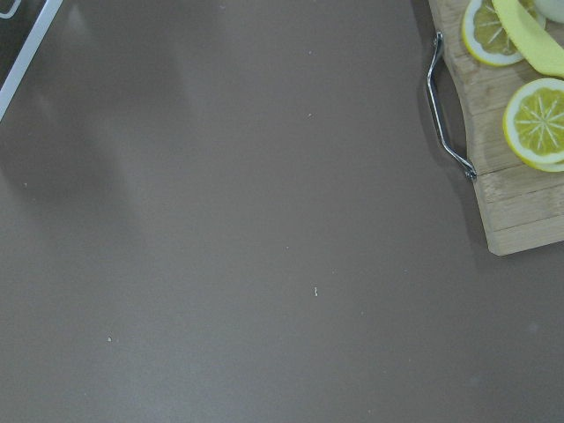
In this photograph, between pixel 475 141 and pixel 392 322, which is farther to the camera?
pixel 392 322

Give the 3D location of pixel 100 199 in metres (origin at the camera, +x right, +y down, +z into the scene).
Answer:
(-0.155, -0.012, 0.347)

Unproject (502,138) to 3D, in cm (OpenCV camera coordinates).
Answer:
(16.2, -5.5, 30.1)

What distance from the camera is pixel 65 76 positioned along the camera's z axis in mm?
339

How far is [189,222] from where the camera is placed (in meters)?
0.344

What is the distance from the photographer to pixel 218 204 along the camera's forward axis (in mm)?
340

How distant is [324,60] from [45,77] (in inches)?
9.12

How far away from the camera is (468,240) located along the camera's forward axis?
12.90 inches

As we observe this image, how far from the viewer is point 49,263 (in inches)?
14.03

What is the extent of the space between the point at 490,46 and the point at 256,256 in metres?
0.236

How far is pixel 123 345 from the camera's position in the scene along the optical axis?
359 millimetres

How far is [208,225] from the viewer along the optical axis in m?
0.343

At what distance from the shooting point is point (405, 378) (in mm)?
343

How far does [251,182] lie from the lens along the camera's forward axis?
0.336 metres

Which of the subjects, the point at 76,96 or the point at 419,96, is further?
the point at 76,96

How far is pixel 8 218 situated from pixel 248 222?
211mm

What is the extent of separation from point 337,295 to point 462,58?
20.4 cm

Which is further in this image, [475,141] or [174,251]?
[174,251]

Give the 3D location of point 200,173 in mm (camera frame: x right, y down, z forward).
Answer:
(-68, -34, 339)

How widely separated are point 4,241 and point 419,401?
38.2cm

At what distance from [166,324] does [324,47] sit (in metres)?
0.265
